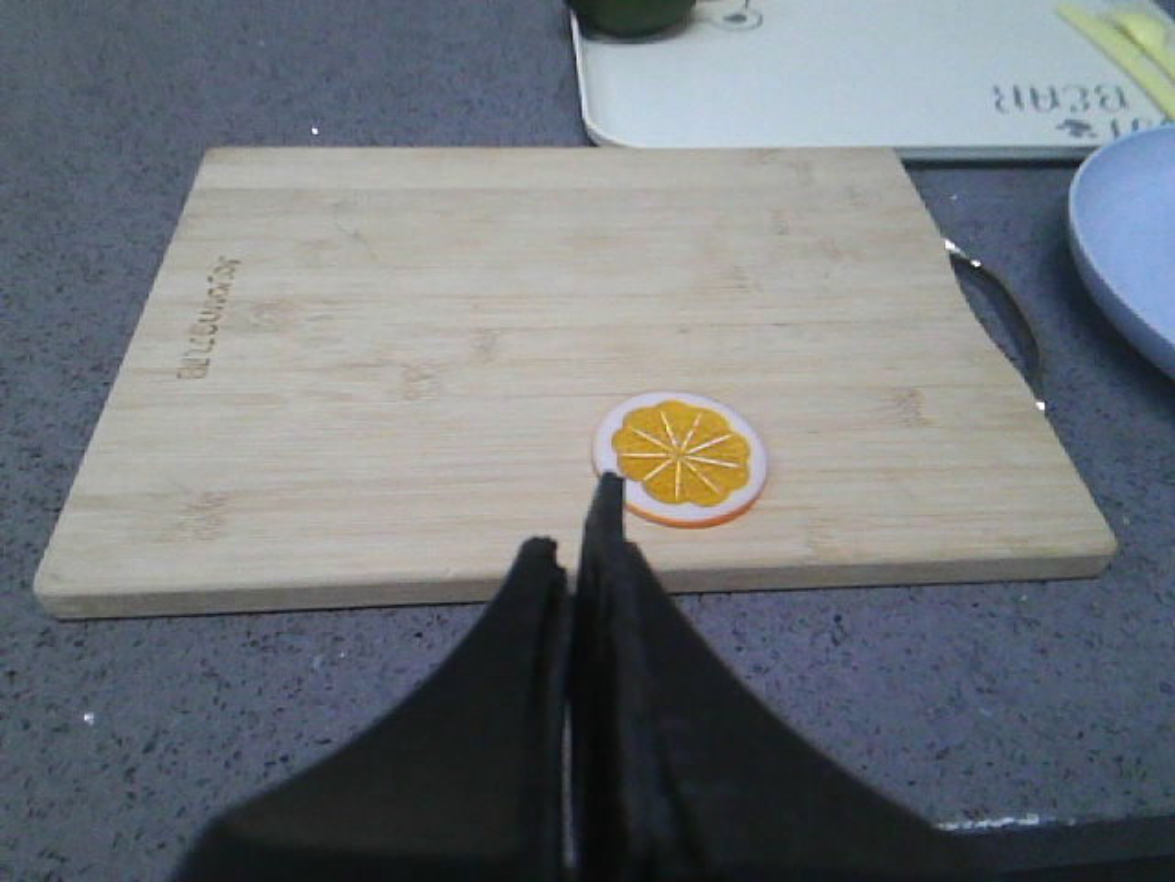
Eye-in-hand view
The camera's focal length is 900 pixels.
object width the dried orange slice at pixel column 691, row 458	57 mm
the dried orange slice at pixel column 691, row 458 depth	299 mm
